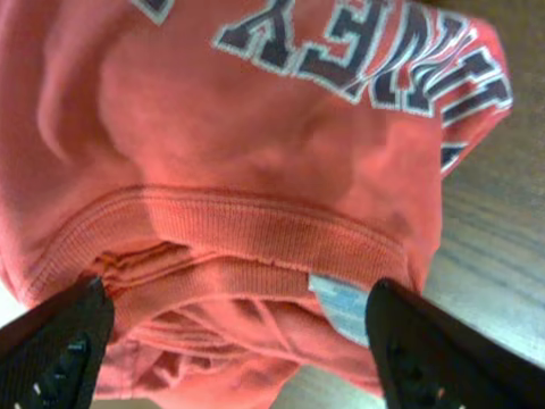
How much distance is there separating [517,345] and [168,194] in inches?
7.68

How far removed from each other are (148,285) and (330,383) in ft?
0.463

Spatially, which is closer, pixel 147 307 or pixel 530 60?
pixel 147 307

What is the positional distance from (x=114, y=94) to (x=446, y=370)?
10.8cm

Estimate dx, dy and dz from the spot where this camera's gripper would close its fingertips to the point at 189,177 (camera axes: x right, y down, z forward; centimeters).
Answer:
(-1.8, -4.3, 2.3)

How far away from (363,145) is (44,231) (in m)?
0.108

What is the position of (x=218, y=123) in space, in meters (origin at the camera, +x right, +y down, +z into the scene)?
(-0.016, -0.025, 0.111)

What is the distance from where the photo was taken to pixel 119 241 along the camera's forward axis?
4.77 inches

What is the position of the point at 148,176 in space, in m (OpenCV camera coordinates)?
(-0.041, -0.009, 0.118)

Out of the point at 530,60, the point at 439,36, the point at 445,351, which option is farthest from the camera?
the point at 530,60

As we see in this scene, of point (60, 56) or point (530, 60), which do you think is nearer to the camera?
point (60, 56)

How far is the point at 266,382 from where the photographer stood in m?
0.190

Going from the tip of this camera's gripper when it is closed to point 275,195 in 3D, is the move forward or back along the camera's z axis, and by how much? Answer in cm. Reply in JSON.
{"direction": "forward", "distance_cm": 2.6}

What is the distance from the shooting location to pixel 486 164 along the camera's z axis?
0.183m

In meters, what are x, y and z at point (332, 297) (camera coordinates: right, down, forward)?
(0.021, 0.033, 0.133)

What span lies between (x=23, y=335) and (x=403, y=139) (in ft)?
0.396

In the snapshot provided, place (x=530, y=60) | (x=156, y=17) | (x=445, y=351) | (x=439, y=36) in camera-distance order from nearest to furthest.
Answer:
(x=445, y=351), (x=156, y=17), (x=439, y=36), (x=530, y=60)

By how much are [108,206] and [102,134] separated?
0.077ft

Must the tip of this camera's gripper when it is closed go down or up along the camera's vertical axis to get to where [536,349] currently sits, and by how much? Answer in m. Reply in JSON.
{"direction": "down", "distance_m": 0.039}

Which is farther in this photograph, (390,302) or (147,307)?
(147,307)

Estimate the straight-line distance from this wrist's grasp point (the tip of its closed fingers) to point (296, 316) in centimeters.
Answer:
5.6

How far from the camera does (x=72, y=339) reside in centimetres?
6.5

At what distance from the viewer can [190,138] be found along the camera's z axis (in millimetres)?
111

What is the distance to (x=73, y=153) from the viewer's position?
0.111 m

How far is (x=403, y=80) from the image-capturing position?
0.127m

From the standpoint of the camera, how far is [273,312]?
0.478ft

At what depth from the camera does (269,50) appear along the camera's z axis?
10.9cm
